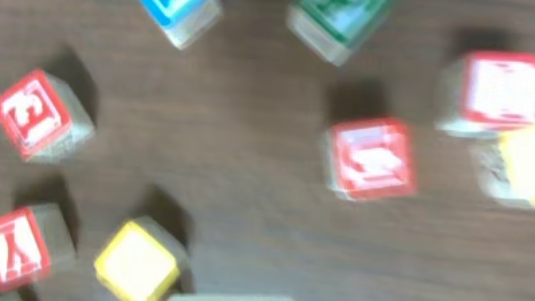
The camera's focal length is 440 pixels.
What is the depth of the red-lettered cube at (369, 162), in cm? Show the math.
Real size ≈ 3.4 cm
Edges: (364, 121), (374, 197)
Size in pixels = √((374 - 364)² + (197 - 121)²) = 77 px
Distance = focal length · real size / size in pixels = 440 · 3.4 / 77 = 19.4 cm
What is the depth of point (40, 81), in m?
0.202
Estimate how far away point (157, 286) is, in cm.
20.7
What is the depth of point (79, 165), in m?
0.235
